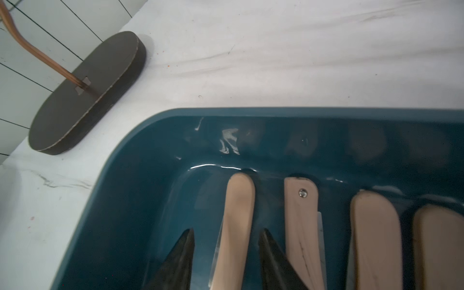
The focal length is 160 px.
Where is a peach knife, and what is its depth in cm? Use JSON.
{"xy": [238, 200], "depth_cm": 12.0}
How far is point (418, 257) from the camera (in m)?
0.086
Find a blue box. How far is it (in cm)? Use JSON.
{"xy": [150, 140], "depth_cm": 11.5}
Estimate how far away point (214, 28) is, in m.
0.229
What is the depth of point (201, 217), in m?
0.135
